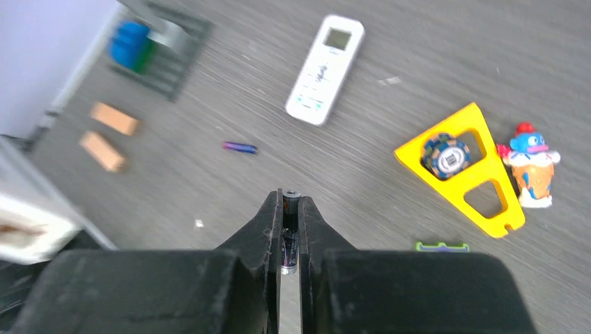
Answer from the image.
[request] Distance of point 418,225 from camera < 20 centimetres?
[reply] no
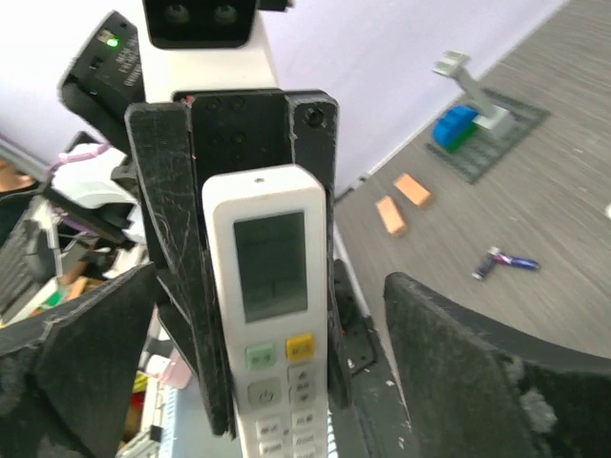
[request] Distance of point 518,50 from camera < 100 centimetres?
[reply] yes
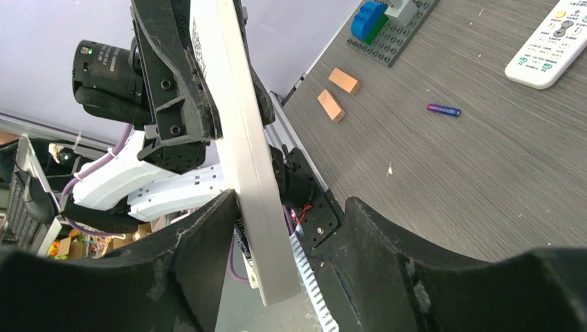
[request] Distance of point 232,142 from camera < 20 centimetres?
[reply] yes
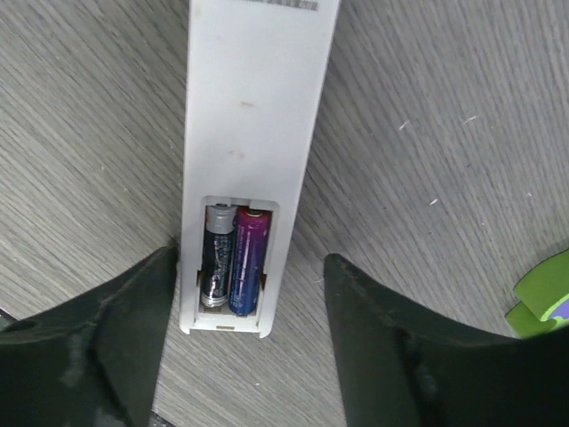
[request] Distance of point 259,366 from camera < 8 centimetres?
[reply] no
